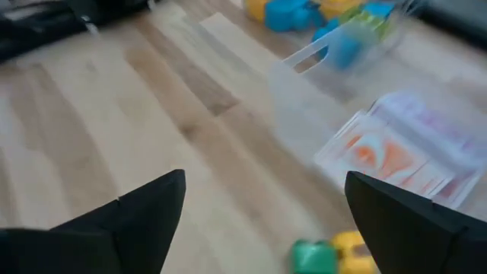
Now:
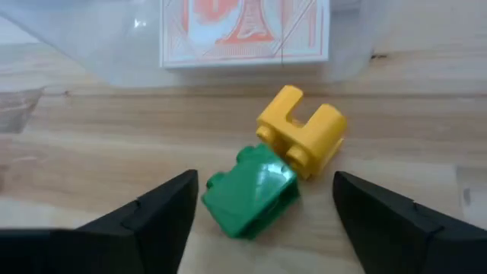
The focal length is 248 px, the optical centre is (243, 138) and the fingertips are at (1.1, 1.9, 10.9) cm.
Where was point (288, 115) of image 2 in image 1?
[352, 246]
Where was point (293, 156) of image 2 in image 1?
[339, 266]
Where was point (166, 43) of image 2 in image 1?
[323, 153]
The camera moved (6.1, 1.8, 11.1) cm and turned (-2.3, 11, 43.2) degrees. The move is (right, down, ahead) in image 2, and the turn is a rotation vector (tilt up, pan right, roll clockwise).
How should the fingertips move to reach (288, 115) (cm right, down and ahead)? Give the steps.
Same point in image 1: (352, 246)
Lens distortion: too large to triangulate
Depth ≈ 9.9 cm
Right of the camera = (x - centre x) · depth / focal length = (288 - 243) · 9.9 / 248 = 1.8 cm
Down from the camera = (y - centre y) · depth / focal length = (115 - 138) · 9.9 / 248 = -0.9 cm
From the fingertips = (right, down, depth) - fingertips = (1.8, -0.9, 9.9) - (1.1, 1.9, 10.9) = (0.7, -2.8, -1.0) cm
If I closed now, would that point be between the fingertips? no
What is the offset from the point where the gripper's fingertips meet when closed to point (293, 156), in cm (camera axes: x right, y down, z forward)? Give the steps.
Same point in image 1: (339, 266)
Lens distortion: too large to triangulate
Depth ≈ 9.3 cm
Right of the camera = (x - centre x) · depth / focal length = (293 - 243) · 9.3 / 248 = 1.9 cm
Down from the camera = (y - centre y) · depth / focal length = (156 - 138) · 9.3 / 248 = 0.7 cm
From the fingertips = (right, down, depth) - fingertips = (1.9, 0.7, 9.3) - (1.1, 1.9, 10.9) = (0.8, -1.2, -1.6) cm
If I closed now, would that point be between the fingertips? maybe
